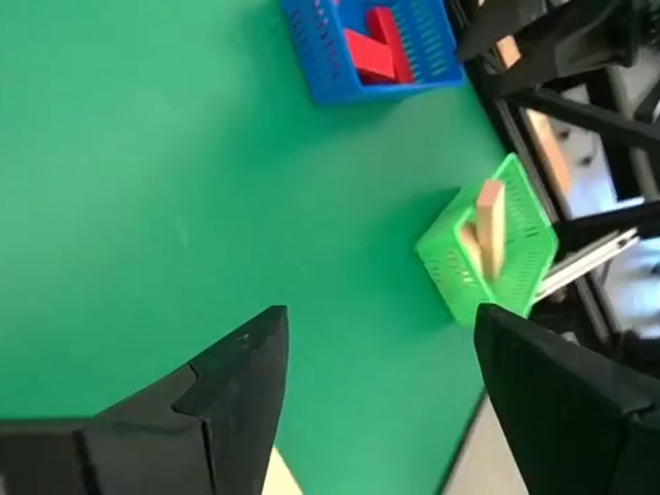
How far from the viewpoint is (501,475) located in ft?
1.361

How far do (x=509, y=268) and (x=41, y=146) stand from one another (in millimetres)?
393

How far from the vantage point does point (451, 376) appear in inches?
15.71

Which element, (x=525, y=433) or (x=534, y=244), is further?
(x=534, y=244)

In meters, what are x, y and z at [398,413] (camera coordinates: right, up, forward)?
(0.054, -0.130, 0.346)

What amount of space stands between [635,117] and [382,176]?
0.592 meters

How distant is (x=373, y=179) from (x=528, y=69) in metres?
0.145

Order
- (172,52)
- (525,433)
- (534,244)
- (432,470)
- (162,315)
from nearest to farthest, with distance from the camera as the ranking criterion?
(525,433), (162,315), (172,52), (432,470), (534,244)

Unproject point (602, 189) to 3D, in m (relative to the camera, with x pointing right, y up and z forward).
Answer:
(0.457, 0.098, 0.731)

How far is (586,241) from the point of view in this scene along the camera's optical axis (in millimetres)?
533

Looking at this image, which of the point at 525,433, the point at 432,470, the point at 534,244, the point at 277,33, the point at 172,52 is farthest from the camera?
the point at 534,244

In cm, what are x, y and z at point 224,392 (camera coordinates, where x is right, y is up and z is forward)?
(-1.5, -2.1, 6.5)

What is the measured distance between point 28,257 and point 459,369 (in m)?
0.346

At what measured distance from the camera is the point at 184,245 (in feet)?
0.837

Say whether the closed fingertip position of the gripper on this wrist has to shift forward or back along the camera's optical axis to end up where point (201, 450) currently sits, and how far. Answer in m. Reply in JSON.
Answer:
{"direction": "back", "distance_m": 0.052}

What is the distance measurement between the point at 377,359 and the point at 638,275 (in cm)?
351.8

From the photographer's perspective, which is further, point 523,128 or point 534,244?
point 523,128

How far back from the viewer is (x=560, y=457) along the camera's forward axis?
7.0 centimetres

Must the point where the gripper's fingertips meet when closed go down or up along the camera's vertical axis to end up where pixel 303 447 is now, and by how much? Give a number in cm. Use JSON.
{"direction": "down", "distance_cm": 10.8}

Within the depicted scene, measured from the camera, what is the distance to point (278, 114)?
315mm

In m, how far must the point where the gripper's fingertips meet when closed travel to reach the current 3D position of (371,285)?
0.243

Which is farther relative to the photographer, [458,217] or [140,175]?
[458,217]

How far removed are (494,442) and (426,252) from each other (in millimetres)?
196

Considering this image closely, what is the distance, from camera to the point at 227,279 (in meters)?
0.269

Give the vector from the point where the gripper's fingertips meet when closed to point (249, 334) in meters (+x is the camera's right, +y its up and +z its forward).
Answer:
(-0.028, 0.003, -0.024)

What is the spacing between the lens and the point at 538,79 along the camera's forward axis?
0.267 metres

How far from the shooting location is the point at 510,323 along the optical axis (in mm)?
89
